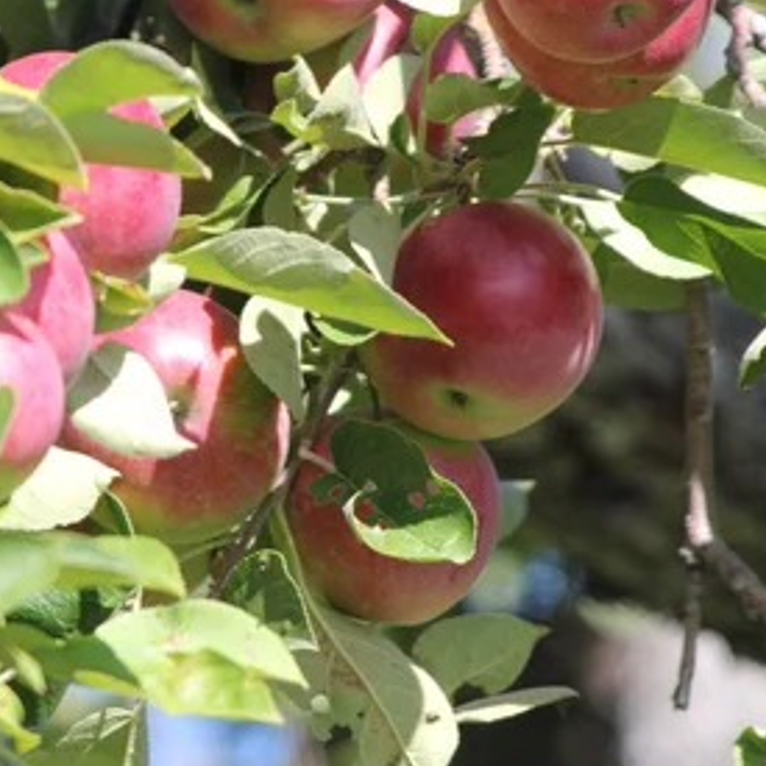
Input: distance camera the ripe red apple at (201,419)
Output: 112 centimetres
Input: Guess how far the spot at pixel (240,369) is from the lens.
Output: 113 centimetres
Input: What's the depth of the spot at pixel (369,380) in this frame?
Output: 118 centimetres
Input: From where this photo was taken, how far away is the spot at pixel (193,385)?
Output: 112 centimetres
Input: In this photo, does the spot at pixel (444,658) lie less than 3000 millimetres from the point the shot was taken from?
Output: yes
